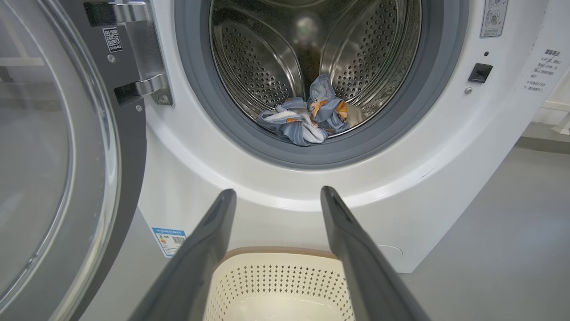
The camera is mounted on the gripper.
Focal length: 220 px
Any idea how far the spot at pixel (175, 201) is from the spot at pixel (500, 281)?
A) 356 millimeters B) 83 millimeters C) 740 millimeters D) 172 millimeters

C)

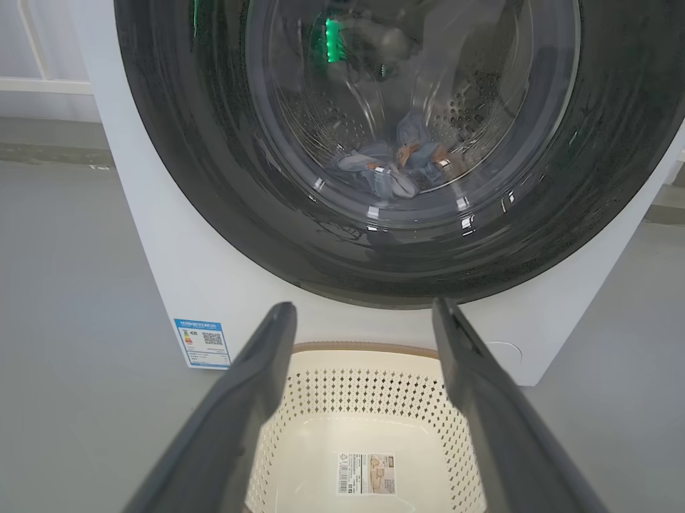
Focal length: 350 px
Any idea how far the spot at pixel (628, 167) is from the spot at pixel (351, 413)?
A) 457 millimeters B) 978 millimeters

A)

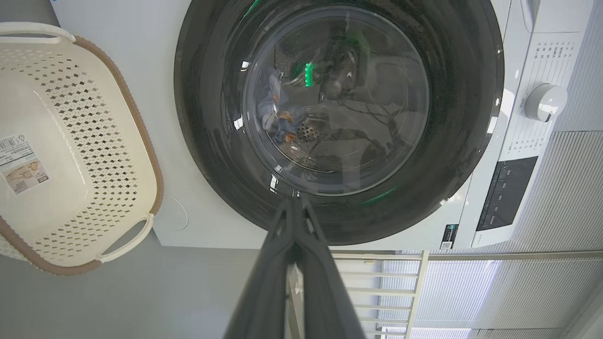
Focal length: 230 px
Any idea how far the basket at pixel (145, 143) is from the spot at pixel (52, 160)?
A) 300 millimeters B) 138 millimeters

B)

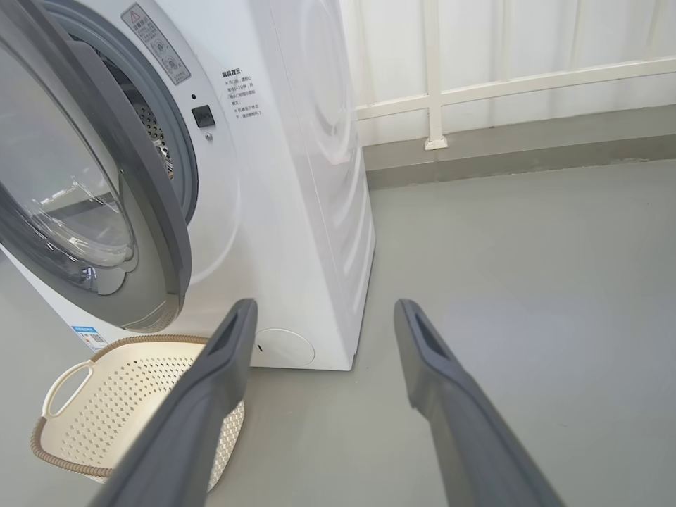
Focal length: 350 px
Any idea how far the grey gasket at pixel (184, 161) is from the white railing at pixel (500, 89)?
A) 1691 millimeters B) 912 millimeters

B)

